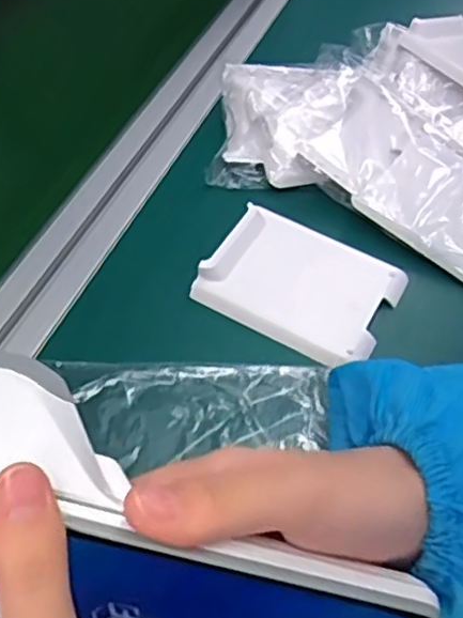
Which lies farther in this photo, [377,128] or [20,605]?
[377,128]

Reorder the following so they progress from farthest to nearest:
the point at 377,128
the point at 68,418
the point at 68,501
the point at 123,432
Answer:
the point at 377,128, the point at 123,432, the point at 68,418, the point at 68,501

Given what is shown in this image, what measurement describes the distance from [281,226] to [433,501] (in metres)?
0.205

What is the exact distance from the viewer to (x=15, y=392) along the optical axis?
0.737 feet

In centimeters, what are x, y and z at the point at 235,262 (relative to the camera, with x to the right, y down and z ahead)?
(0.3, -2.6, 38.2)

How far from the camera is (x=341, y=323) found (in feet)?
1.191

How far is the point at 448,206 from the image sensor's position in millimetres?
377

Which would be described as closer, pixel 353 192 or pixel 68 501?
pixel 68 501

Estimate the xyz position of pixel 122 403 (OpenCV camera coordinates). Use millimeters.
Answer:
(-51, 44, 345)

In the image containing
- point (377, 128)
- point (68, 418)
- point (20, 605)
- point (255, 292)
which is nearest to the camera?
point (20, 605)

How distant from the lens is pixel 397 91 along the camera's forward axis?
42.5cm

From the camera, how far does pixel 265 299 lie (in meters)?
0.370

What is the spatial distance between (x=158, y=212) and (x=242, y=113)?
0.084 metres

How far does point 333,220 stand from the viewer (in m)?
0.405

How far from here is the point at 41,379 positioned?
234mm

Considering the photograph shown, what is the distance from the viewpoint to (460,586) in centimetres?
23.0

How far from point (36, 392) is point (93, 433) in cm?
10.9

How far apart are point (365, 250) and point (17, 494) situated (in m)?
0.257

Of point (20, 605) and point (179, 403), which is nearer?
point (20, 605)

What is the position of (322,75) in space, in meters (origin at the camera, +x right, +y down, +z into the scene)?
(0.060, -0.156, 0.442)

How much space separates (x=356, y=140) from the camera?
0.409 m

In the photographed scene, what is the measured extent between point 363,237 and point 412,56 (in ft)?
0.482
